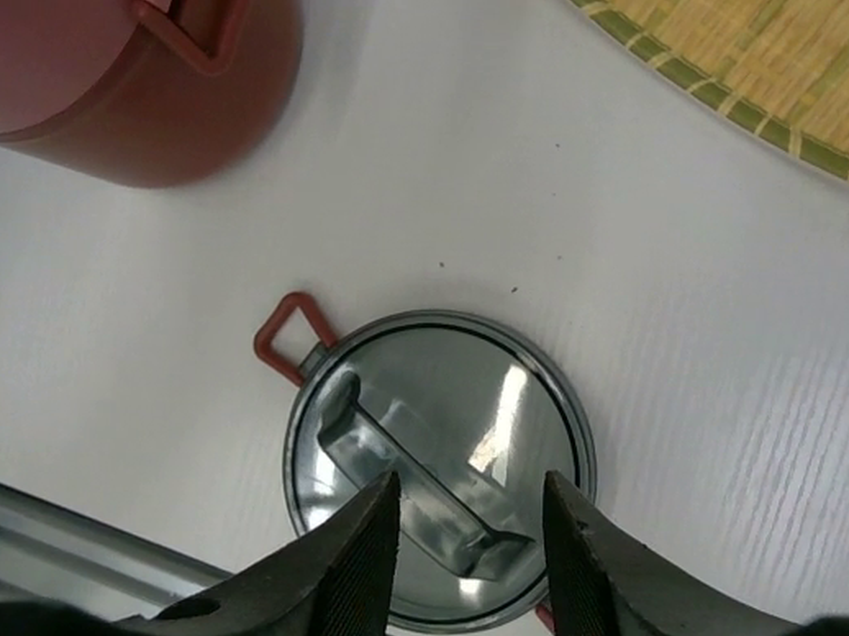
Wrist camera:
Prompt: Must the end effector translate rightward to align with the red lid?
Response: Nope

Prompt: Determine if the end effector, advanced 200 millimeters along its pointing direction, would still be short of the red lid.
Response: Nope

